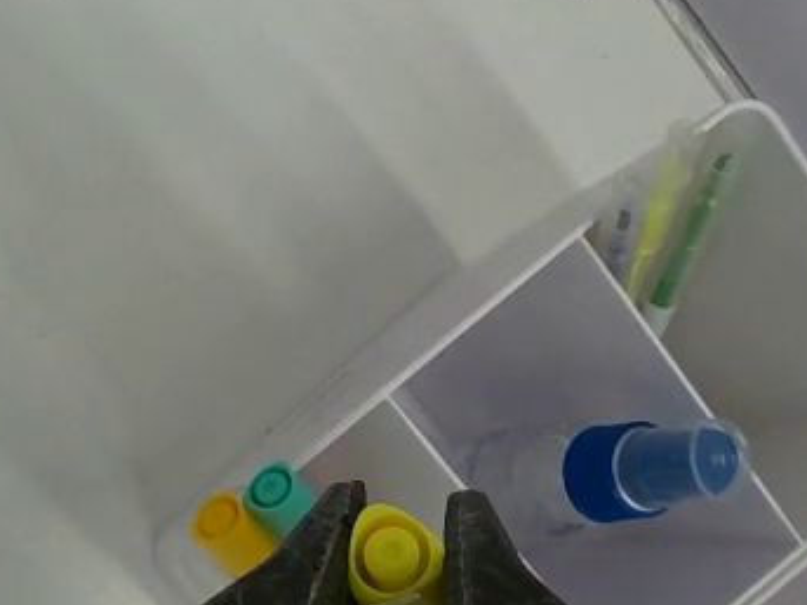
<question>If I wanted my jaws lined up with the green pen located at <662, 302>, how far would I slide sideways? Use cm. Return JSON. Use signs: + is right.</question>
<answer>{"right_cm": 6.2}</answer>
<question>From the fingertips, how far forward (along the gripper axis) is the yellow highlighter located at <678, 163>? Use cm. Return JSON.</question>
<answer>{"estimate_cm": 8.1}</answer>
<question>tcp to the green pen located at <662, 302> along the approach axis, how far
Use cm. Return JSON.</question>
<answer>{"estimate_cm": 9.4}</answer>
